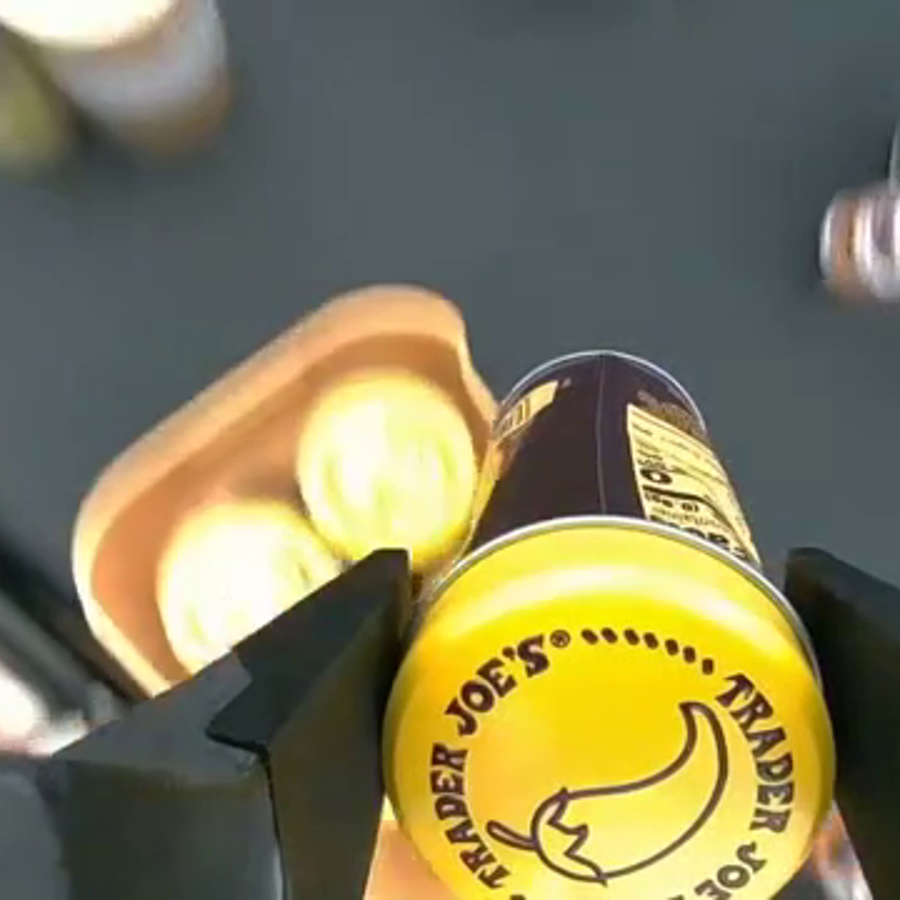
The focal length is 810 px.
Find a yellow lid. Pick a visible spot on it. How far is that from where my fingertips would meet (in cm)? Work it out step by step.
Where the fingertips would meet: pixel (594, 600), depth ≈ 11.0 cm
Yellow lid: pixel (608, 741), depth ≈ 8.1 cm
Forward = object depth - fingertip depth = 8.1 - 11.0 = -2.9 cm
Right of the fingertips ≈ -0.1 cm
Down from the fingertips ≈ 0.9 cm
Straight-line distance = √(forward² + right² + down²) = √((-2.9)² + (-0.1)² + 0.9²) = 3.0 cm
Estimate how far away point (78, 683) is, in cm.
29.4
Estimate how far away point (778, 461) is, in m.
0.370
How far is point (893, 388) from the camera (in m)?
0.382
